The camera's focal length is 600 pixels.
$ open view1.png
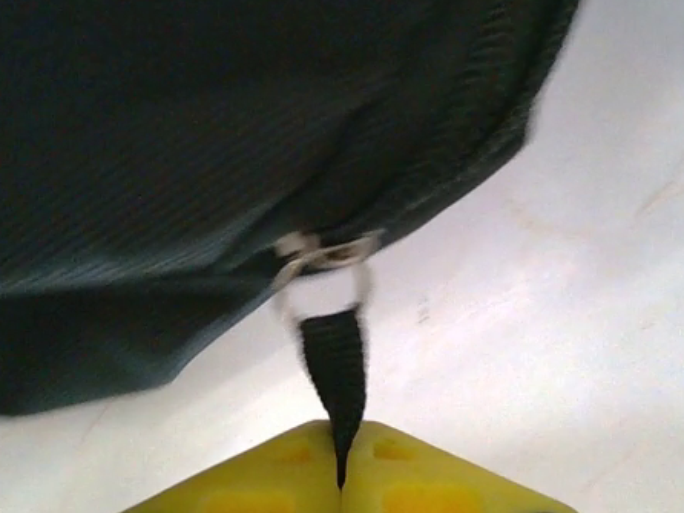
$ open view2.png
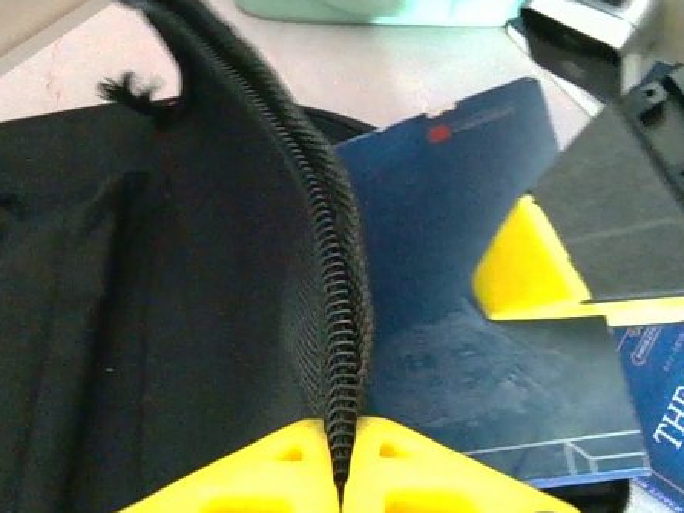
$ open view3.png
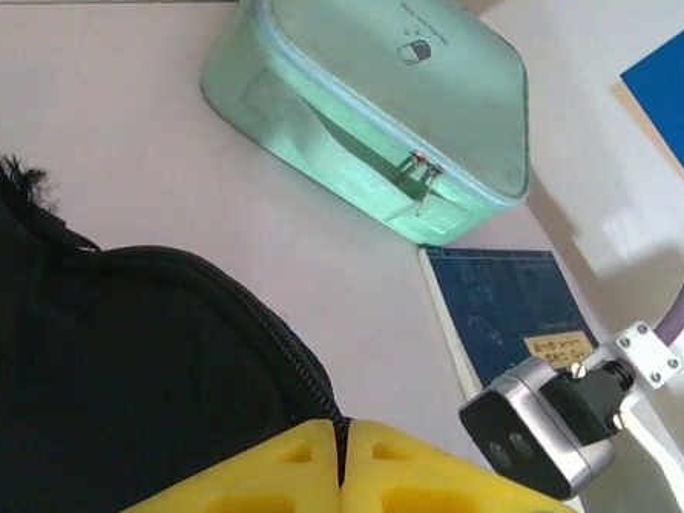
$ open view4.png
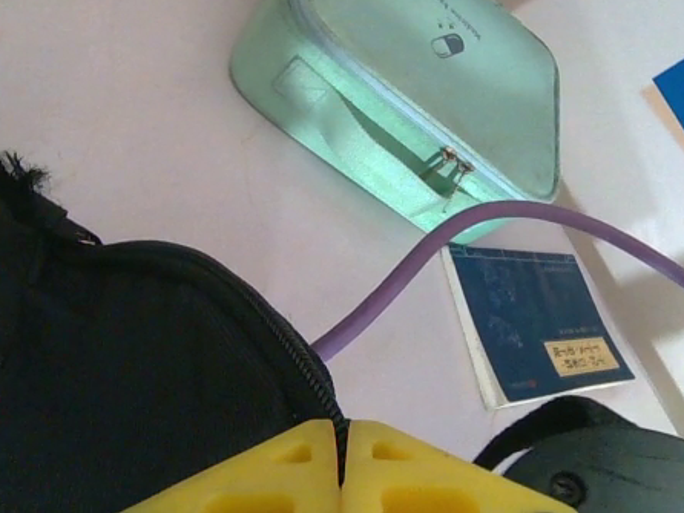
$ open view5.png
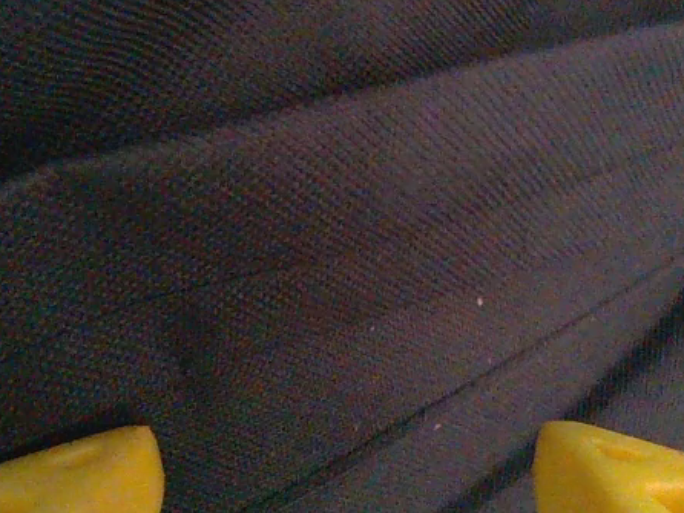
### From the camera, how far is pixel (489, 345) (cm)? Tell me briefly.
Looks like 11.5 centimetres.

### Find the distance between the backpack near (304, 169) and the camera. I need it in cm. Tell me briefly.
8.3 centimetres.

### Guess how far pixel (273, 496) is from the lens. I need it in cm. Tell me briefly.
10.1 centimetres or so.

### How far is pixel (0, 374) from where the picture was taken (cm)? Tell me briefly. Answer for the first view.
14.3 centimetres or so.

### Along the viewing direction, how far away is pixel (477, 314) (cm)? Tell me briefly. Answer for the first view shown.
Around 17.6 centimetres.

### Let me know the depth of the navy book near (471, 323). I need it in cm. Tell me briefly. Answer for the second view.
Around 18.6 centimetres.

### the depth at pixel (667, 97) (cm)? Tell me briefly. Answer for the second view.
Roughly 16.4 centimetres from the viewpoint.

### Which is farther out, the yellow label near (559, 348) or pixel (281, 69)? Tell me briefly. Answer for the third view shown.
That would be the yellow label near (559, 348).

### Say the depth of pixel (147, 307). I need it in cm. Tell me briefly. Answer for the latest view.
I'd say 8.3 centimetres.

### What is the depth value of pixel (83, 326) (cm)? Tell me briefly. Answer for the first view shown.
I'd estimate 14.1 centimetres.

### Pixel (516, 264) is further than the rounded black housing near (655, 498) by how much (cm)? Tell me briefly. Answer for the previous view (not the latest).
43.4 centimetres behind.

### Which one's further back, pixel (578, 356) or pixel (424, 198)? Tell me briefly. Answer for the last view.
I think pixel (578, 356).

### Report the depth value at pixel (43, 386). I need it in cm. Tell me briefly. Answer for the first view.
I'd say 14.6 centimetres.

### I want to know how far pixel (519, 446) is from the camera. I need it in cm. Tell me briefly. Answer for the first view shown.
Its depth is about 18.9 centimetres.

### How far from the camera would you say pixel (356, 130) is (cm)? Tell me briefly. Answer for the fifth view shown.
It's 8.4 centimetres away.

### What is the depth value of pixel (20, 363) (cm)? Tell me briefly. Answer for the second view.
Depth: 29.5 centimetres.

